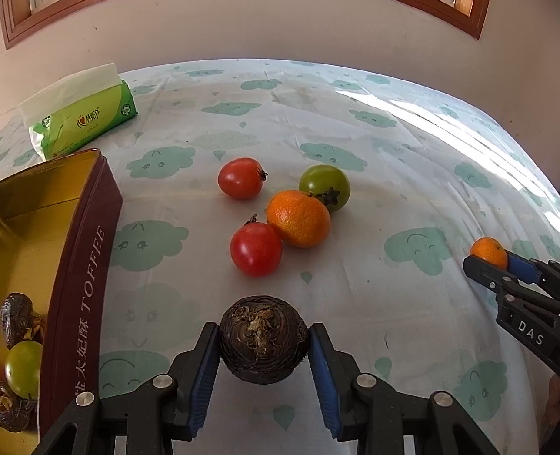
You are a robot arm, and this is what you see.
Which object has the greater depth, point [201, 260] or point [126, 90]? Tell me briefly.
It's point [126, 90].

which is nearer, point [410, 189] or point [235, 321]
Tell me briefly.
It's point [235, 321].

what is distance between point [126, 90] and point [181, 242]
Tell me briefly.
approx 23.6 cm

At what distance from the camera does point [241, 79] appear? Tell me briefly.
Roughly 38.4 cm from the viewpoint.

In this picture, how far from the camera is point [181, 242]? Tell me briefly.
It's 17.4 cm away.

